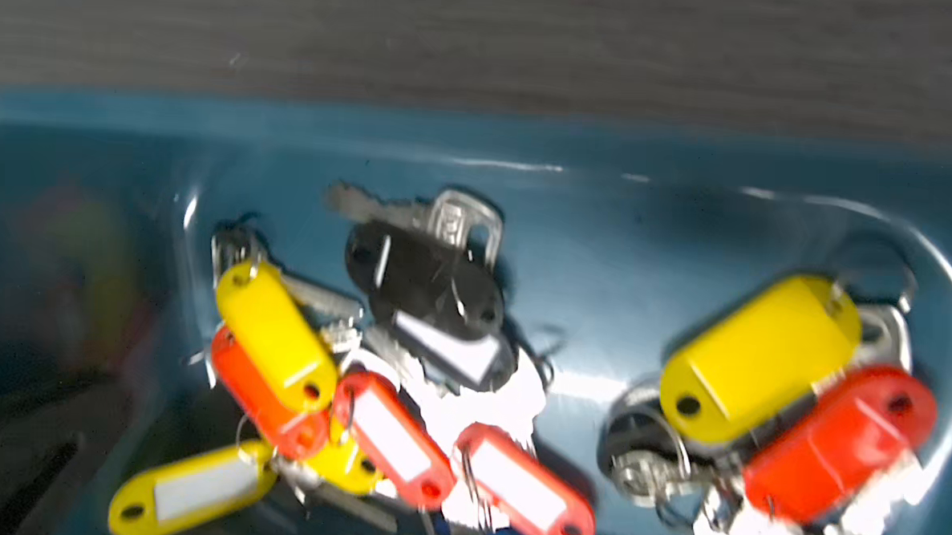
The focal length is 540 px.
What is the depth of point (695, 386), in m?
0.13
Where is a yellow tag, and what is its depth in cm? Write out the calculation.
Pixel: (755, 362)
Edge pixels: (669, 421), (849, 299)
Size in pixels = √((849 − 669)² + (421 − 299)²) = 217 px
True size ≈ 5.0 cm
Distance from the camera = focal length × true size / size in pixels = 540 × 5.0 / 217 = 12.4 cm
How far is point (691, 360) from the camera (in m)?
0.13
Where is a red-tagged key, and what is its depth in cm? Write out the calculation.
Pixel: (873, 419)
Edge pixels: (753, 506), (922, 383)
Size in pixels = √((922 − 753)² + (506 − 383)²) = 209 px
True size ≈ 4.9 cm
Distance from the camera = focal length × true size / size in pixels = 540 × 4.9 / 209 = 12.7 cm
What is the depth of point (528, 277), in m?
0.14
